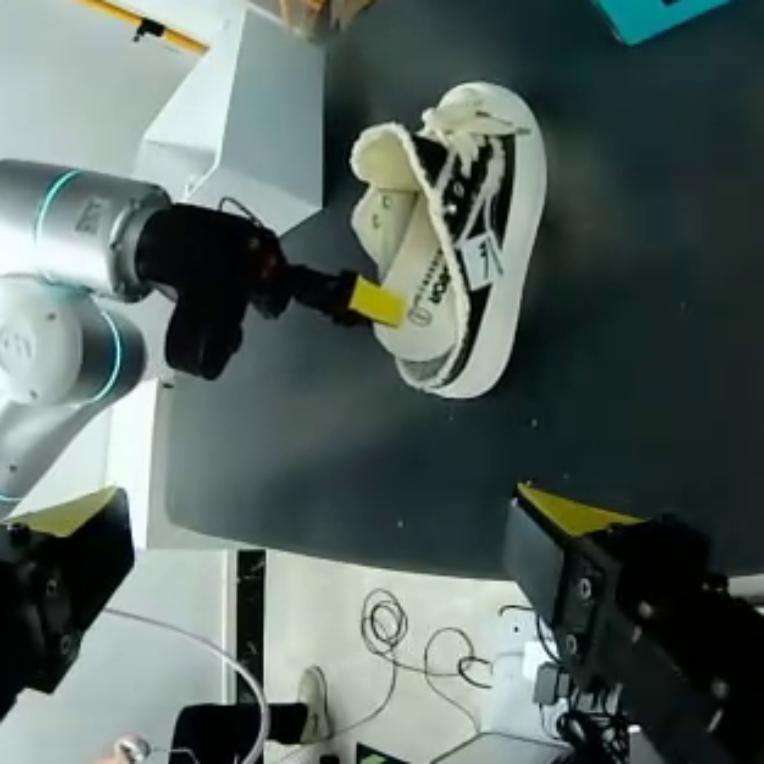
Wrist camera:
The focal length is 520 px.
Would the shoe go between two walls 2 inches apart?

No.

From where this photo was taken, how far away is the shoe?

12.4 inches.

